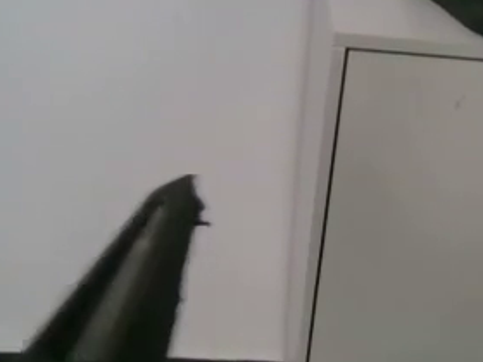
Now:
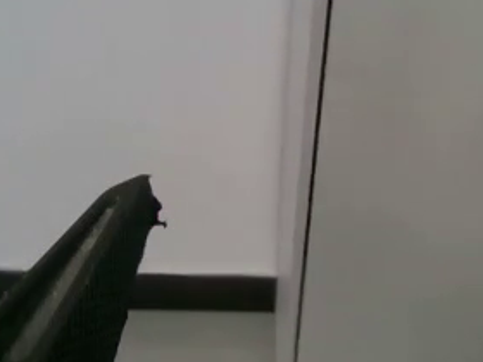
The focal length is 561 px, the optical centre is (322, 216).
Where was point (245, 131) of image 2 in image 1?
[259, 255]
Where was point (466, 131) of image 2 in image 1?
[426, 336]
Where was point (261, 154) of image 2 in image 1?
[272, 271]
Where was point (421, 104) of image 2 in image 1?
[392, 323]
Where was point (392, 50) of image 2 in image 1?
[370, 296]
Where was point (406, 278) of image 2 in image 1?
out of view
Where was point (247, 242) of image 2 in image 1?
[258, 332]
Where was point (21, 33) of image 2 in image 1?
[79, 187]
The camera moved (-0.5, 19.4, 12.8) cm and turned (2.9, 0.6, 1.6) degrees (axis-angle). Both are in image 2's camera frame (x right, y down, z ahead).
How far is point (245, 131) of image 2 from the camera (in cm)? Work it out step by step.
Match in image 1: (259, 255)
Lens distortion: small
Corrected for the turn = (259, 255) rotated by (-2.9, -0.6, -1.6) degrees = (254, 286)
Shift in y = 286 - 131 = 155 px
Pixels from centre = 286 - 216 = 70 px
Depth = (focal length * move down - pixels from centre * move ahead) / shift = (561 * 19.4 - 70 * 12.8) / 155 = (10883.4 - 896) / 155 = 9987.4 / 155 = 64.4 cm
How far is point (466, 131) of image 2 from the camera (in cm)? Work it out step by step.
Match in image 1: (426, 336)
Lens distortion: small
Corrected for the turn = (426, 336) rotated by (-2.9, -0.6, -1.6) degrees = (425, 363)
Shift in y = 363 - 131 = 232 px
Pixels from centre = 363 - 216 = 147 px
Depth = (focal length * move down - pixels from centre * move ahead) / shift = (561 * 19.4 - 147 * 12.8) / 232 = (10883.4 - 1881.6) / 232 = 9001.8 / 232 = 38.8 cm
